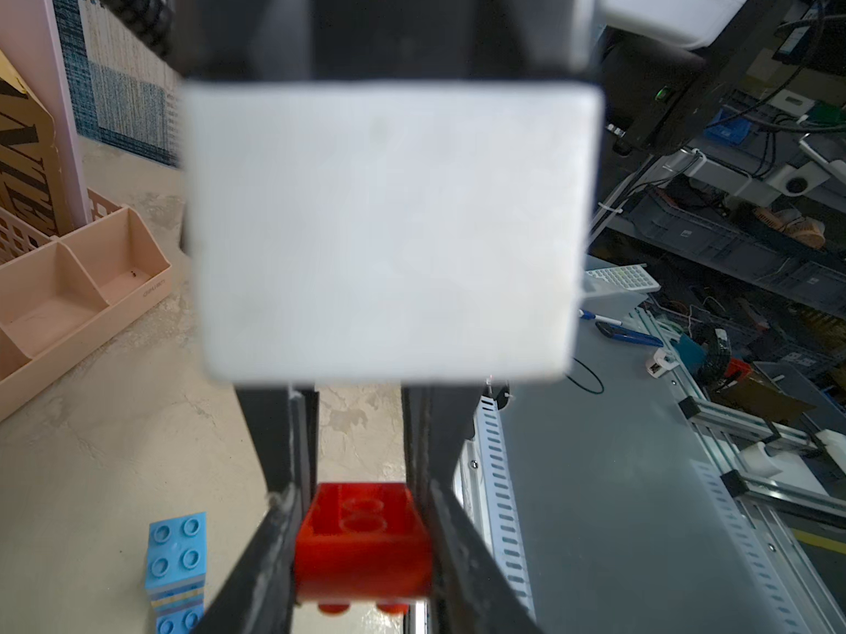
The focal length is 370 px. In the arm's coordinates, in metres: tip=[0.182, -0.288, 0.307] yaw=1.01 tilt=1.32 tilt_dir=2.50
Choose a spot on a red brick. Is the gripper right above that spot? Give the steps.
Red brick: at (360, 536)
Where the gripper would land: (369, 503)
Error right in the picture ≈ -0.004 m
Error up in the picture ≈ -0.009 m
Picture right, in the arm's axes = (cos(yaw), sin(yaw)) = (cos(1.01), sin(1.01)) = (0.532, 0.847)
Picture up, in the arm's axes = (-sin(yaw), cos(yaw)) = (-0.847, 0.532)
Move = error right · picture right + error up · picture up = -0.004 · (0.532, 0.847) + (-0.009) · (-0.847, 0.532) = (0.005, -0.008) m
New position = tip + move = (0.182, -0.288) + (0.005, -0.008) = (0.187, -0.296) m
Length of the move = √(0.005² + (-0.008)²) = 0.009 m
Lined up (within 0.02 m)? 0.009 < 0.02, so yes
